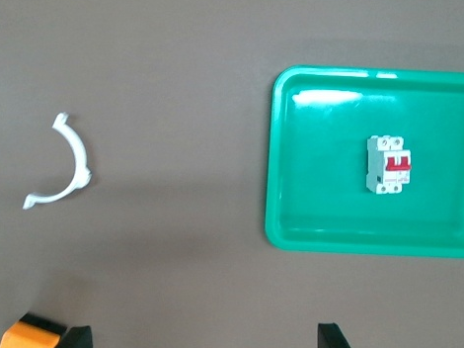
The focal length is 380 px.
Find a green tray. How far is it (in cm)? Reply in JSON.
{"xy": [450, 117], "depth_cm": 55.2}
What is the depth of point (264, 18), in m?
0.531
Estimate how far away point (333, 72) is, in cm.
52.1
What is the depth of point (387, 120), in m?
0.555
